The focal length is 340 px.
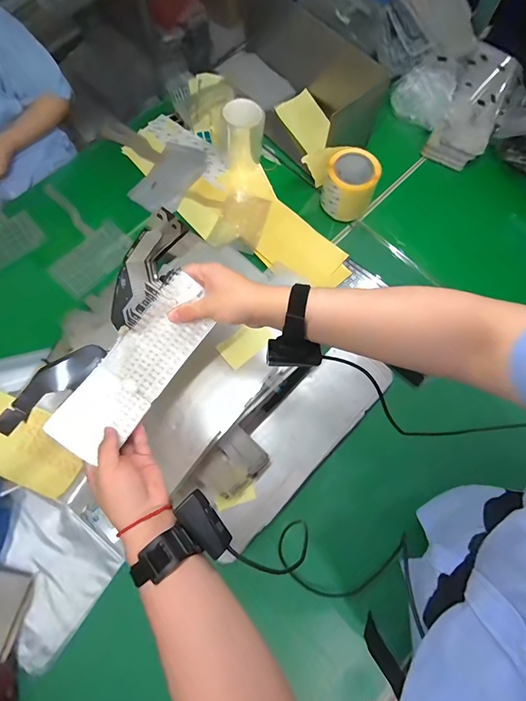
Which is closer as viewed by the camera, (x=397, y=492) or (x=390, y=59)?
(x=397, y=492)

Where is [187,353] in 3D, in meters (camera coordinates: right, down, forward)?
(-0.101, 0.004, 0.458)

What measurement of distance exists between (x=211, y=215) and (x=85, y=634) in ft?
2.897

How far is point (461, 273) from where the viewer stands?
114.6 centimetres

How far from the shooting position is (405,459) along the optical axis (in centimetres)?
58.1

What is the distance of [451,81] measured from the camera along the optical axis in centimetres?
86.1

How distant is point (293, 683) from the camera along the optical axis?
2.074ft

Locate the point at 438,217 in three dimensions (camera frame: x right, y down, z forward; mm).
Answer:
(528, -403, 1037)

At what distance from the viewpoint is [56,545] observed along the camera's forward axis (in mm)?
588

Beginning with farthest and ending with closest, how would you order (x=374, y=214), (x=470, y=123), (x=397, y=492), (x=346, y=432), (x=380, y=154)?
(x=374, y=214) → (x=380, y=154) → (x=470, y=123) → (x=346, y=432) → (x=397, y=492)

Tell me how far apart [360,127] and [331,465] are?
2.874ft

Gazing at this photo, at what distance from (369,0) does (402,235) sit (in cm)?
59.9

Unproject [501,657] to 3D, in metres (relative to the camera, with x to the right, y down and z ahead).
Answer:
(0.161, 0.208, 0.233)

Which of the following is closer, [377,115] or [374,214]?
[377,115]

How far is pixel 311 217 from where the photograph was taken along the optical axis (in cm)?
87.5

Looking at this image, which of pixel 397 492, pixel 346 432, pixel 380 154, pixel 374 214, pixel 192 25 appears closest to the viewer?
pixel 397 492

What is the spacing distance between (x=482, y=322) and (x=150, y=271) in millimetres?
361

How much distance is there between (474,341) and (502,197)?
81.2cm

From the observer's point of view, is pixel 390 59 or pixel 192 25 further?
pixel 192 25

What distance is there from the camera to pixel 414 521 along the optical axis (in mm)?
567

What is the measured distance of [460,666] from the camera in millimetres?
258

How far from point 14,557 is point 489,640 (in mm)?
684

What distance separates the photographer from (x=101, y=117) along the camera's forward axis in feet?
5.988
